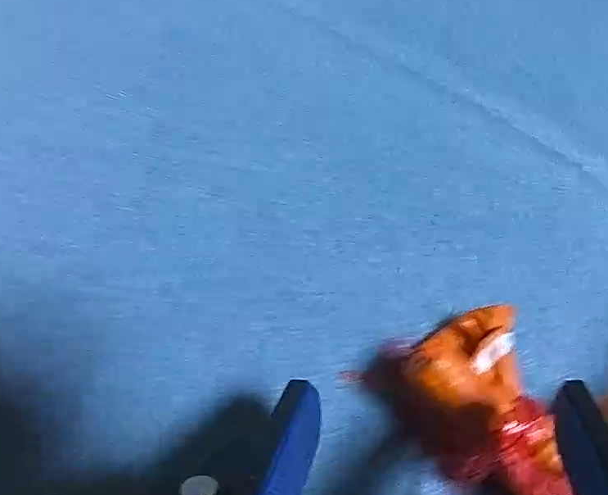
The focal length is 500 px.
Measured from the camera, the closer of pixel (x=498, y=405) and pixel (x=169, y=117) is pixel (x=498, y=405).
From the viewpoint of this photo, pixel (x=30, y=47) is 16.8 cm away.
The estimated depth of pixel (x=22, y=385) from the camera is 12.3 cm.
